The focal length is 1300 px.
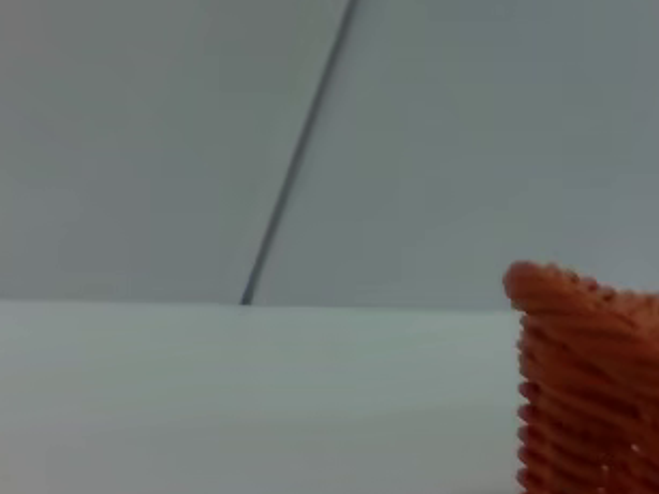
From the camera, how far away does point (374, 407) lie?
0.556 m

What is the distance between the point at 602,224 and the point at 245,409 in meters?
0.268

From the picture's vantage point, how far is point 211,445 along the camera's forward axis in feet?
1.570

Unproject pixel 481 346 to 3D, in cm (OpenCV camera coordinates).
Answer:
(7.4, 4.9, 66.2)

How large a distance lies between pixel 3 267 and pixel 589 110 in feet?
0.987

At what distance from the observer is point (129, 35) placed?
0.485m

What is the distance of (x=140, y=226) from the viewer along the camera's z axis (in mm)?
536

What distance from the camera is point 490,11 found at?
582 mm

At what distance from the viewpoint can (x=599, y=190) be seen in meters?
0.687

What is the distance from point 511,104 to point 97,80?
217 mm

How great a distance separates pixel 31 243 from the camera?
0.510 m

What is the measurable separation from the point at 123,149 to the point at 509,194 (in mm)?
221

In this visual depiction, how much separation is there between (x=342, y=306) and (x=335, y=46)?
144 mm

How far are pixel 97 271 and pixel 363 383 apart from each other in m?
0.125

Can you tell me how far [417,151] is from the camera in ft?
1.970

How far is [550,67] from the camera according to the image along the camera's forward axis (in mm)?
620

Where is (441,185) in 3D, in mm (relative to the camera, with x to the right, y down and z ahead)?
(52, -29, 621)

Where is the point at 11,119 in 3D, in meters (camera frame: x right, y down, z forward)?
(-0.117, -0.047, 0.475)
